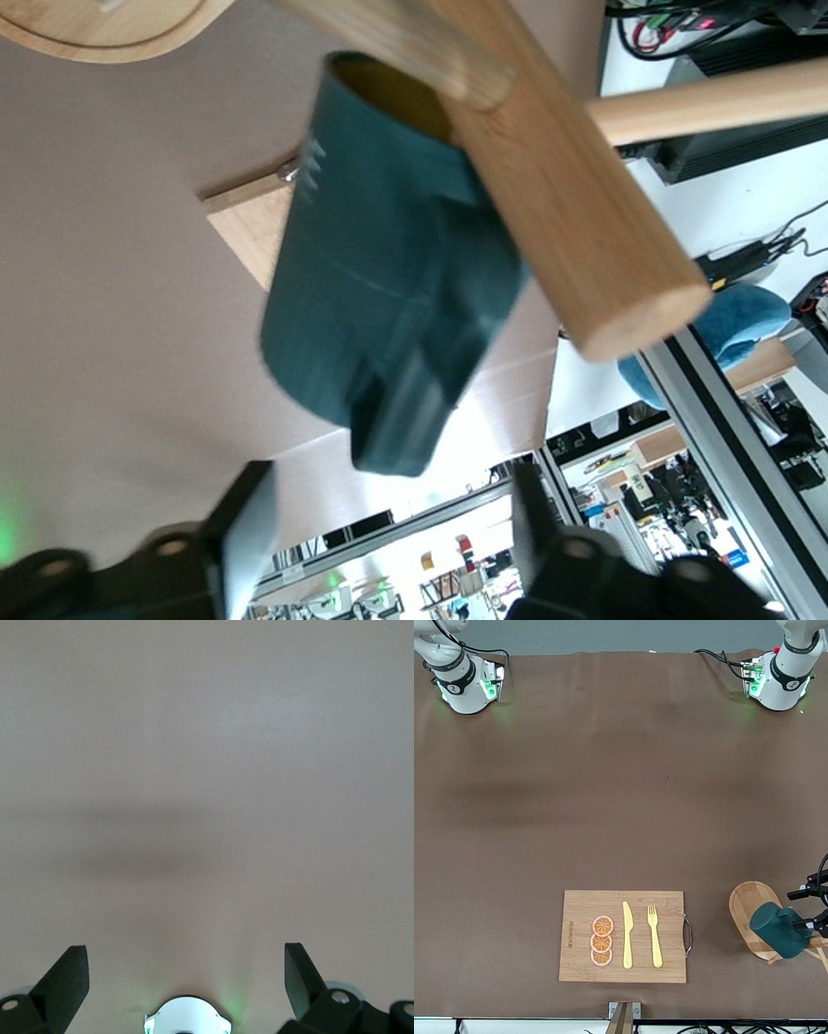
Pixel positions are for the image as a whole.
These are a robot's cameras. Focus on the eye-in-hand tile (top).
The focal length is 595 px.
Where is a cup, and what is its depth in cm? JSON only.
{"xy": [388, 297], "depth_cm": 13.3}
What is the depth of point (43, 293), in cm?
46.4
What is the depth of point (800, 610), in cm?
40.1
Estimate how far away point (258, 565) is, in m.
0.148
